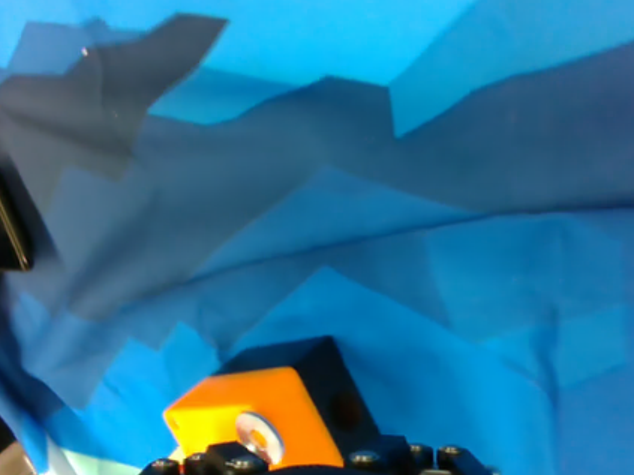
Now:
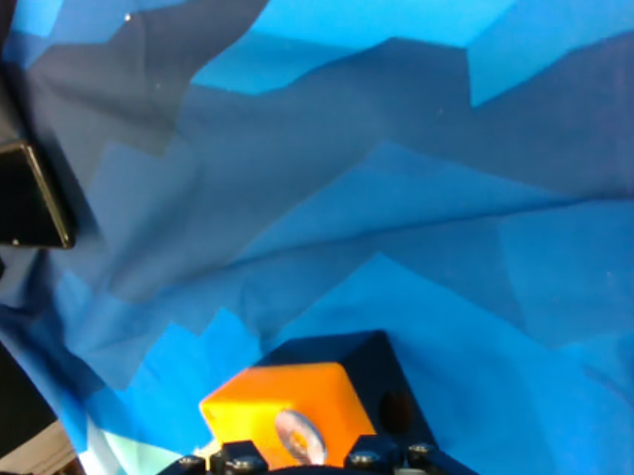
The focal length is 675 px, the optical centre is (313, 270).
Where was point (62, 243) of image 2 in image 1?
[20, 265]
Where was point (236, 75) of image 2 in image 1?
[188, 107]
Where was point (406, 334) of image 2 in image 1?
[352, 338]
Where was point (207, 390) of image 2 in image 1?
[167, 401]
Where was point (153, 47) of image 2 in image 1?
[110, 81]
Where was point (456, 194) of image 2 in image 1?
[385, 211]
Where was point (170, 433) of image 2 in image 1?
[130, 448]
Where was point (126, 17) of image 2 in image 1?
[83, 51]
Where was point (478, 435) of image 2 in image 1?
[416, 427]
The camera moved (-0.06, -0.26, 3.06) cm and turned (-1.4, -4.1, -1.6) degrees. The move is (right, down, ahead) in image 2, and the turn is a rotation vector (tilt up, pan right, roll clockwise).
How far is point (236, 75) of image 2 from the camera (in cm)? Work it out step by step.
Same point in image 1: (188, 107)
Lens distortion: small
With the camera's turn undone = (188, 107) rotated by (1.4, 4.1, 1.6) degrees = (242, 88)
Parallax in y = 88 - 75 = 13 px
Pixels from centre = 88 - 270 = -182 px
Depth = (focal length × move down - pixels from centre × move ahead) / parallax = (675 × (-0.26) - (-182) × 3.06) / 13 = (-175.5 - (-556.92)) / 13 = 381.42 / 13 = 29.3 cm
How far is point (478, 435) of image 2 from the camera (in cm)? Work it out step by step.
Same point in image 1: (416, 427)
Lens distortion: small
With the camera's turn undone = (416, 427) rotated by (1.4, 4.1, 1.6) degrees = (461, 415)
Parallax in y = 415 - 435 = -20 px
Pixels from centre = 415 - 270 = 145 px
Depth = (focal length × move down - pixels from centre × move ahead) / parallax = (675 × (-0.26) - 145 × 3.06) / (-20) = (-175.5 - 443.7) / (-20) = -619.2 / (-20) = 31.0 cm
